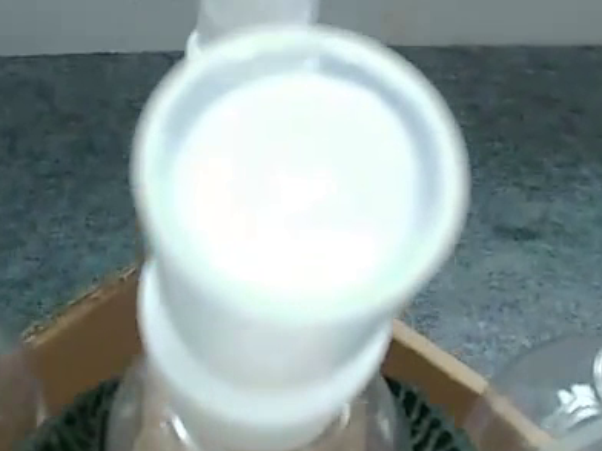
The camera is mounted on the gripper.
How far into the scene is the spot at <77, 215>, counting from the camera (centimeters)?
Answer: About 24.5 centimeters.
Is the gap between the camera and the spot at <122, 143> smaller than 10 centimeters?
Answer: No.
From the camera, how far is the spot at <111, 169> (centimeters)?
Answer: Depth: 26.5 centimeters.
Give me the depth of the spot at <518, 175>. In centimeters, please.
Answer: Estimated at 29.8 centimeters.
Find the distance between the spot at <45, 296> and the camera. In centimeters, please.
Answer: Maybe 21.8 centimeters.
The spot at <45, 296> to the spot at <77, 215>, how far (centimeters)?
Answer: approx 3.8 centimeters
